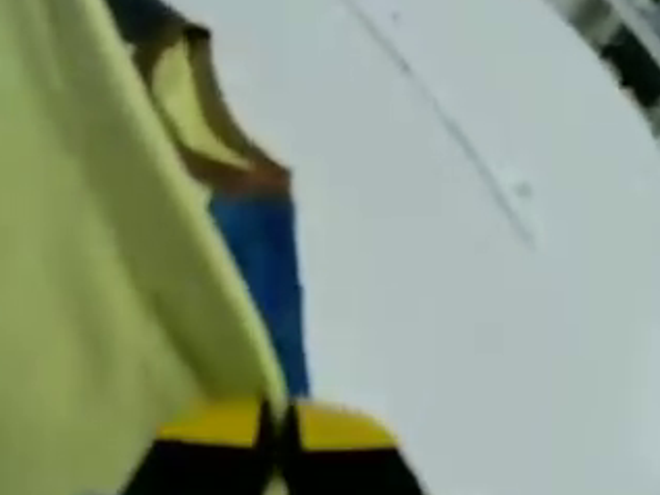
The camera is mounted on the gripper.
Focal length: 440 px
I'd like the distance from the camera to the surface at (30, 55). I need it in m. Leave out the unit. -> 0.17
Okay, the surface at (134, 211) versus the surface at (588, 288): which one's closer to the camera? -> surface at (134, 211)
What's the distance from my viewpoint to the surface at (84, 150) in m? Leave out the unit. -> 0.16
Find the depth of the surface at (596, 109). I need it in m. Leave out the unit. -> 0.54
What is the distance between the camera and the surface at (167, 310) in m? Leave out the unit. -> 0.14
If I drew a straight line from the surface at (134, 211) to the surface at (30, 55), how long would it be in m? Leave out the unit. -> 0.12
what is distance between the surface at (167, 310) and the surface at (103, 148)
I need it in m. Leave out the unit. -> 0.07
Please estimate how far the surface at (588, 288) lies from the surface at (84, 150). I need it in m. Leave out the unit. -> 0.38
